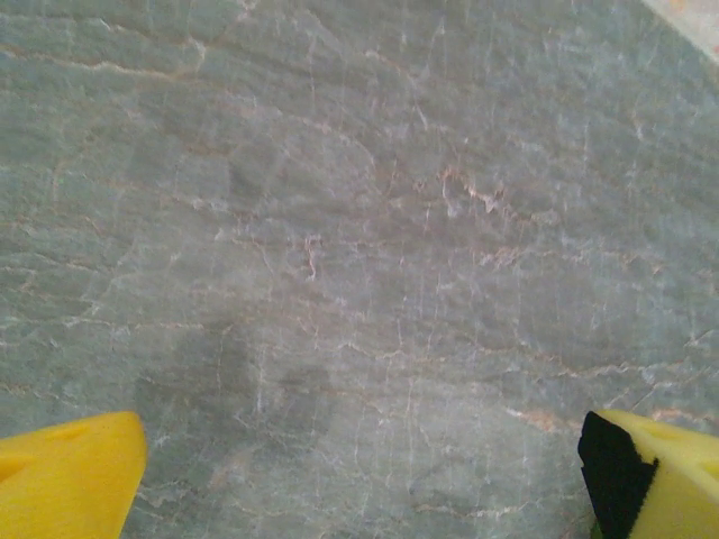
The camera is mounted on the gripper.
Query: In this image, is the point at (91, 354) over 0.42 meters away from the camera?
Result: No.
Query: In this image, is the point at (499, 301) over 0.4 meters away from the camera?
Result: No.
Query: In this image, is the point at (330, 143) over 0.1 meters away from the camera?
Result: Yes.
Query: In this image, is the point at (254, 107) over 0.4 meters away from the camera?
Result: No.
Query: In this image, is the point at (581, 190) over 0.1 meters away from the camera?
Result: Yes.
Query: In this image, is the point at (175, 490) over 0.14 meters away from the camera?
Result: Yes.
